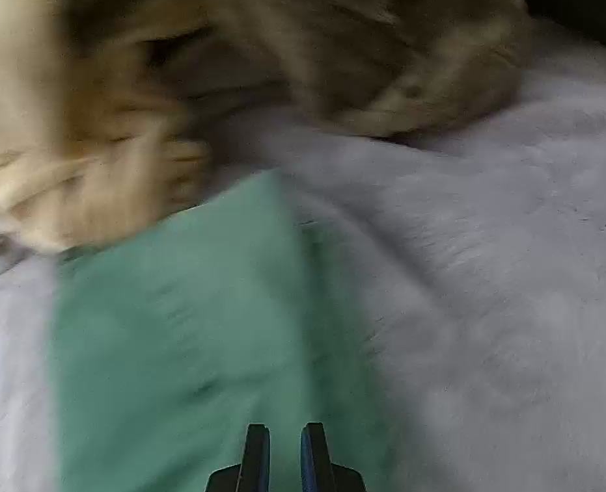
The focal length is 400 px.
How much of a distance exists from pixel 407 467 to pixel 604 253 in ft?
0.480

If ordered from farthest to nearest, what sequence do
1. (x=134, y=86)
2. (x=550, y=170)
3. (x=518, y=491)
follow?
(x=134, y=86), (x=550, y=170), (x=518, y=491)

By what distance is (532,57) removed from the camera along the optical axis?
0.231 metres

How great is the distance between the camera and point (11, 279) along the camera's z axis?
54.1 cm

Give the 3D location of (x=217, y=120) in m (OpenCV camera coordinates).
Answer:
(-0.074, -0.115, 0.342)

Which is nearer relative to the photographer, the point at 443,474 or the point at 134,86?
the point at 443,474

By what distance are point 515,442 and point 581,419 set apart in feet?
0.114

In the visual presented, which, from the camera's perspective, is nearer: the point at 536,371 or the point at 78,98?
the point at 536,371

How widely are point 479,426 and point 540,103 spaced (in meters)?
0.203

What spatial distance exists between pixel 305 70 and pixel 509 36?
0.137 m

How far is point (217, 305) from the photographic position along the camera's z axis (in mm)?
210

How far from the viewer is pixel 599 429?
0.130 meters

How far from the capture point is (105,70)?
9.99 inches

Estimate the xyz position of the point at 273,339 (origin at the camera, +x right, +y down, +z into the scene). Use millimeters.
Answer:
(-14, 44, 186)

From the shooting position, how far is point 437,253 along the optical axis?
8.01 inches

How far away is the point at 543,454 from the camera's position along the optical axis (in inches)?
5.46

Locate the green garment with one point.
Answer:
[175, 348]

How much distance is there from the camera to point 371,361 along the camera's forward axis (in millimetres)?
190
